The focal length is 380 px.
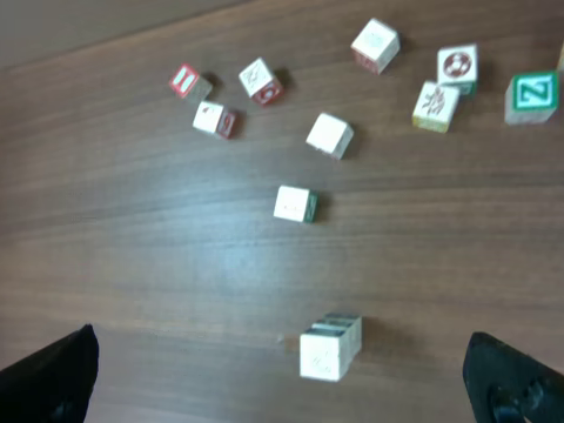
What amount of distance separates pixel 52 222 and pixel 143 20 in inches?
11.56

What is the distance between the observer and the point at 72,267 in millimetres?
491

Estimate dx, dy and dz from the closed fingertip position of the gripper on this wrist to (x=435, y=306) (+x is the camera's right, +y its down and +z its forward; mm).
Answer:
(134, 48, 237)

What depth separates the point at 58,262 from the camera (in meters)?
0.502

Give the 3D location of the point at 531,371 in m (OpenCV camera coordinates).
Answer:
(0.047, 0.030, 0.072)

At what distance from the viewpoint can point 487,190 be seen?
32.7cm

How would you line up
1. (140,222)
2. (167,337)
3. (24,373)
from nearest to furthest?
1. (24,373)
2. (167,337)
3. (140,222)

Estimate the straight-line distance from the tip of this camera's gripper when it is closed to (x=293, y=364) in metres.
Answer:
0.300

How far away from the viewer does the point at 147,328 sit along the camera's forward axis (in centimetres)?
43.9

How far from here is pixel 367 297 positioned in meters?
0.353

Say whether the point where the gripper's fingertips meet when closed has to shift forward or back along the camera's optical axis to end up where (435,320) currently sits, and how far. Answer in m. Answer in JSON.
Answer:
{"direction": "forward", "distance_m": 0.236}

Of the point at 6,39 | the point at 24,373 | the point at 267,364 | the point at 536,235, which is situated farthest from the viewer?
the point at 6,39

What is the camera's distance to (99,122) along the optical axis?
0.503 m

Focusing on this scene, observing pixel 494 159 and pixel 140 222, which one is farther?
pixel 140 222

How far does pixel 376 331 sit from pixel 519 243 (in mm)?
142

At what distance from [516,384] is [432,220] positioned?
28.1cm

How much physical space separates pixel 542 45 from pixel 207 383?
452 millimetres

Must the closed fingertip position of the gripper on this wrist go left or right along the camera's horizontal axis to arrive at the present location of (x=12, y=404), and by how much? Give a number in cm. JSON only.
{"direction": "left", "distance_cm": 4.7}

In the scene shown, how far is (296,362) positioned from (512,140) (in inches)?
11.06

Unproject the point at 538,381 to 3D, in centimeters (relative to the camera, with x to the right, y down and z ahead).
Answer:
(4.7, 3.1, 6.9)

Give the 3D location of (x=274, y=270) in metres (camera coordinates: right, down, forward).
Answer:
(-0.008, 0.060, 0.389)

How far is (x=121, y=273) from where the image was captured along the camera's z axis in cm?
46.1

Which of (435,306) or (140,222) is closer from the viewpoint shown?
(435,306)

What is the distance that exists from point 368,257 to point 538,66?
0.721 ft

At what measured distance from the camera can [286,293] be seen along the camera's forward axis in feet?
1.255

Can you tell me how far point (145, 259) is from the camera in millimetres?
450

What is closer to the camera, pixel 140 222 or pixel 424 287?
pixel 424 287
